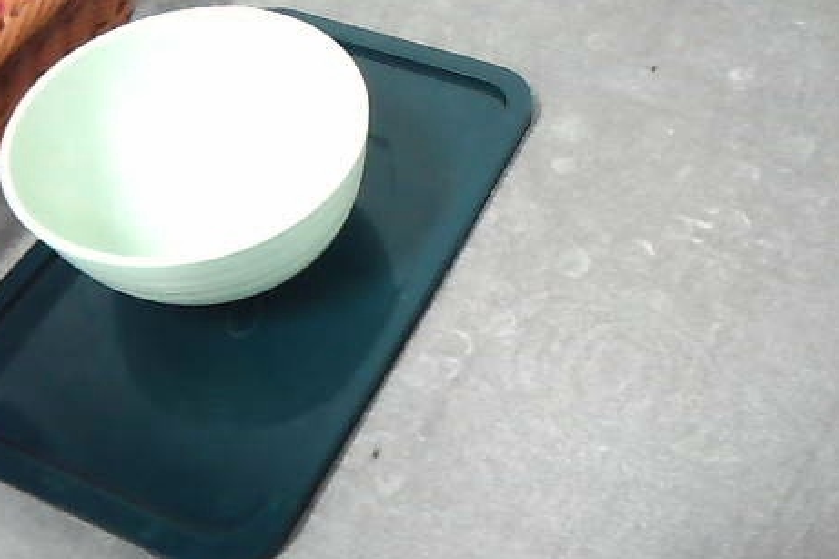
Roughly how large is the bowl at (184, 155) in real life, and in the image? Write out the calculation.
Physical size ≈ 13.0 cm
Edges: (0, 155), (363, 155)
Size in pixels = 363 - 0 = 363 px
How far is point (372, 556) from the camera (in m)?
0.282
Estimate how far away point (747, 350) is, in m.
0.318
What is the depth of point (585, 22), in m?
0.418
